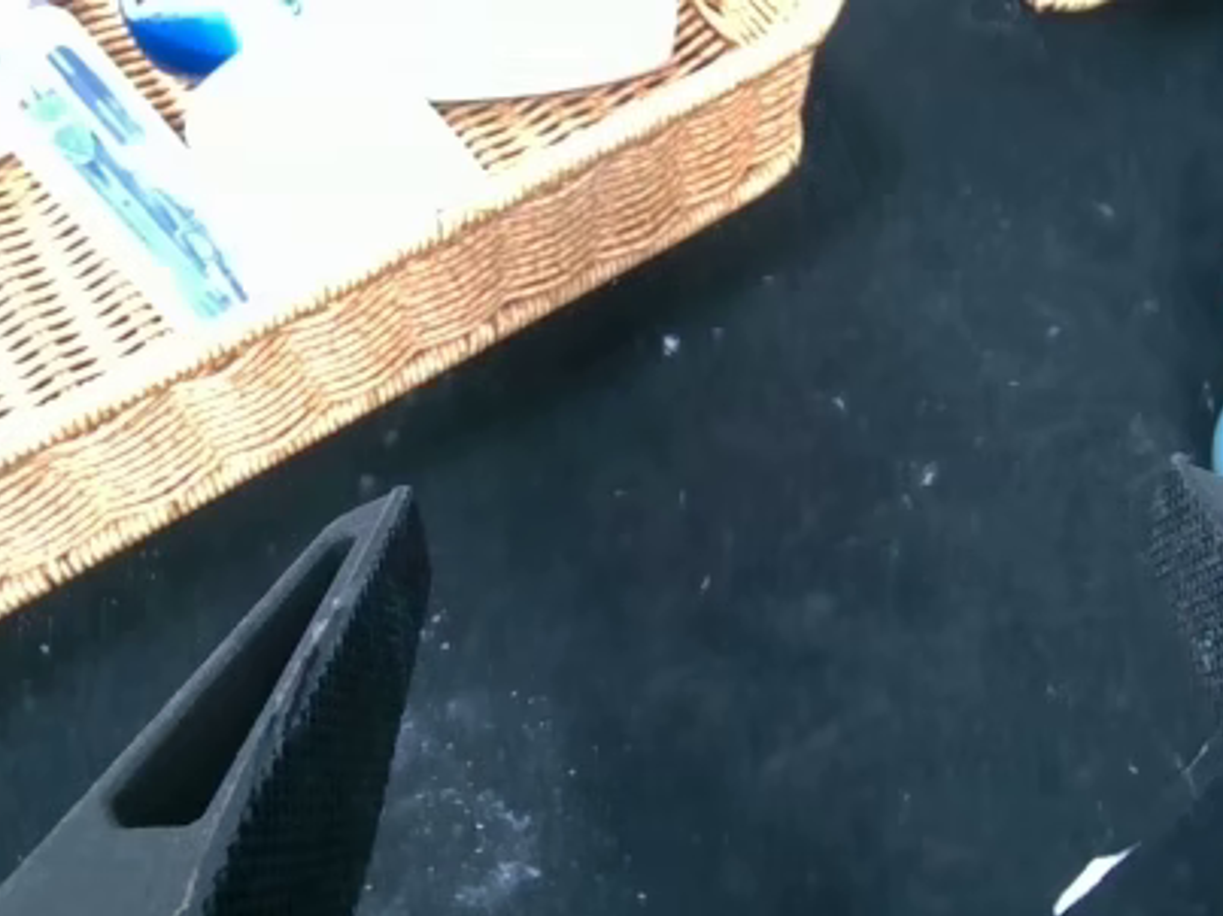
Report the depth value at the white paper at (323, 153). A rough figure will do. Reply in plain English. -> Roughly 0.28 metres.
